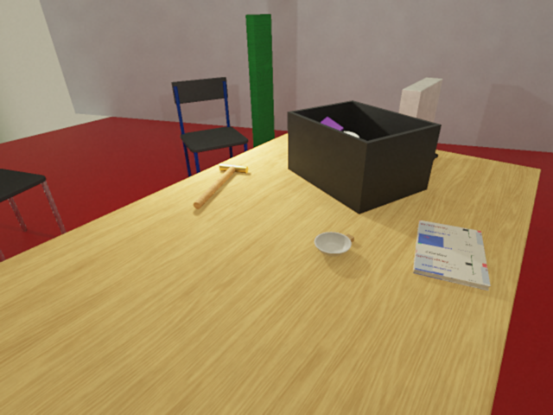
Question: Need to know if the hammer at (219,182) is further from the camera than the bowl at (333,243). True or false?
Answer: true

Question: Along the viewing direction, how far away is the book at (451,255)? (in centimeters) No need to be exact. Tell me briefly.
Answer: 81 centimeters or so.

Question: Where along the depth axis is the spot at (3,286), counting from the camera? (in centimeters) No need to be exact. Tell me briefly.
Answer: The depth is 77 centimeters.

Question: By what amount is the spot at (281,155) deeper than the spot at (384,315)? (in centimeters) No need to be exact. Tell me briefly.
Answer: Roughly 76 centimeters.

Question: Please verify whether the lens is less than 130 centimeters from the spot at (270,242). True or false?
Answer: true

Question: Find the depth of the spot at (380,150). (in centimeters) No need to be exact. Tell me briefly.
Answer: About 93 centimeters from the camera.

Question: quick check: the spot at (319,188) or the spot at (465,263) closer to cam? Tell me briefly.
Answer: The spot at (465,263) is in front.

